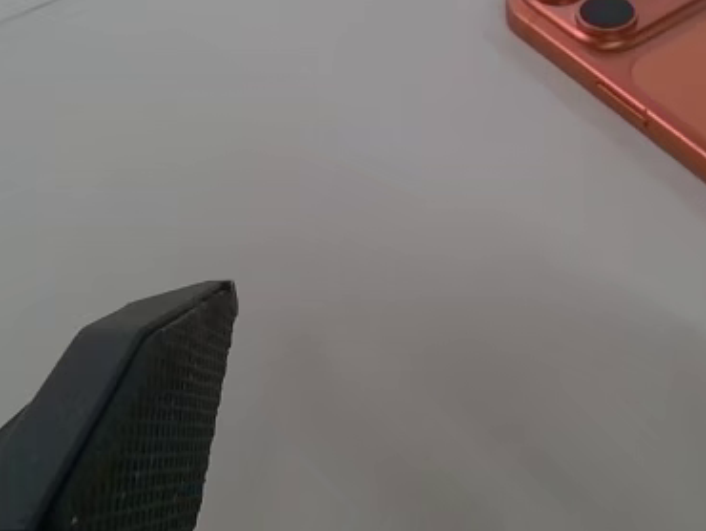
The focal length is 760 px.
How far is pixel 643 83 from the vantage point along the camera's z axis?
0.174m

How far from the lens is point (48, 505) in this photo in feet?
0.194

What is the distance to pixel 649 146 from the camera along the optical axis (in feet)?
0.582

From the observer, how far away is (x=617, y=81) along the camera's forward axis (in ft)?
0.581

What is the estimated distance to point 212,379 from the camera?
9.6 centimetres

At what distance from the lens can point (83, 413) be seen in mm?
66

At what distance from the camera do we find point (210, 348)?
0.095 m

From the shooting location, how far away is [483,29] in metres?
0.212
